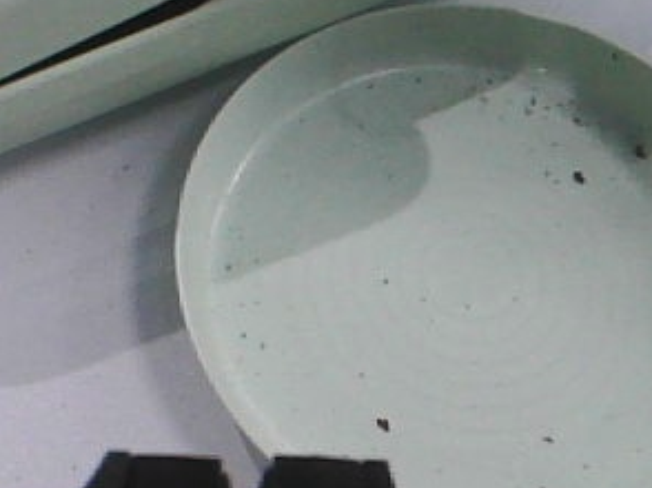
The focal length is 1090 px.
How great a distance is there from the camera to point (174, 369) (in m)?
0.33

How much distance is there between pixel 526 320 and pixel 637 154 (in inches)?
2.98

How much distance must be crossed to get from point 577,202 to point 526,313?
0.04 m

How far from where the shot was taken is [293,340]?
330 mm

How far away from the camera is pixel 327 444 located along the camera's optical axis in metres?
0.32

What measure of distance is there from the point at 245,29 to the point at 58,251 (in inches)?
3.53

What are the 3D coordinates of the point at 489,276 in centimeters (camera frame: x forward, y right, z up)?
(35.0, 5.1, -1.0)

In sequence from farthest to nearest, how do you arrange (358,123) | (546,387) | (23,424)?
(358,123) → (546,387) → (23,424)

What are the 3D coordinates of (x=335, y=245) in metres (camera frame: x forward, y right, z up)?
(0.347, 0.003, 0.000)

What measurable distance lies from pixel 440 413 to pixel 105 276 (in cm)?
11.1

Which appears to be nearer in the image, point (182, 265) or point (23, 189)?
point (182, 265)

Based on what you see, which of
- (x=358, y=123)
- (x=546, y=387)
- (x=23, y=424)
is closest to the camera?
(x=23, y=424)

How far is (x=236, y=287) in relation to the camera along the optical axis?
33.5 centimetres

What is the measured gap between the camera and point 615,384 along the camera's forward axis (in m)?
0.34

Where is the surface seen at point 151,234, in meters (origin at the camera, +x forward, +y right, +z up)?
(0.345, -0.055, 0.003)

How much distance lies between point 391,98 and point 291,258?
70 mm

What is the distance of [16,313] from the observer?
0.33 meters

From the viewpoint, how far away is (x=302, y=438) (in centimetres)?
31.6

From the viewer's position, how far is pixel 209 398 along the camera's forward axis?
1.058 ft

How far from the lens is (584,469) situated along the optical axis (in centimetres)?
32.3

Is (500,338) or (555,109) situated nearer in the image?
(500,338)

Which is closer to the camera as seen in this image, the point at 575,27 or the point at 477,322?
the point at 477,322

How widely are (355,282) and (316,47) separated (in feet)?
0.26
